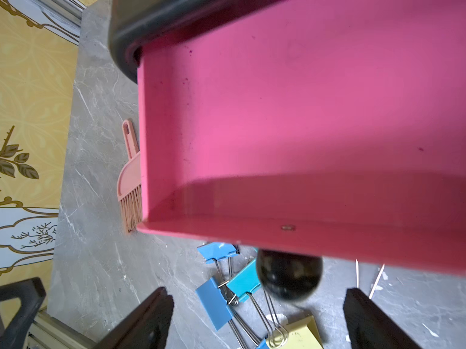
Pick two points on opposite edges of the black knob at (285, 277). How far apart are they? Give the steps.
True size: about 2.8 cm
Endpoints: (256, 273), (320, 282)
Apparent size = sqrt((320 - 256)^2 + (282 - 273)^2) = 65 px
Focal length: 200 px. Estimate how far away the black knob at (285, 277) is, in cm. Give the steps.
Distance from the camera = focal length * true size / apparent size = 200 * 2.8 / 65 = 8.6 cm
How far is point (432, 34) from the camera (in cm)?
8.4
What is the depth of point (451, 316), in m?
0.172
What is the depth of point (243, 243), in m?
0.083
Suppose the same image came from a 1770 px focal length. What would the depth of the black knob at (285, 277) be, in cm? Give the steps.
Distance from the camera = focal length * true size / apparent size = 1770 * 2.8 / 65 = 76.2 cm
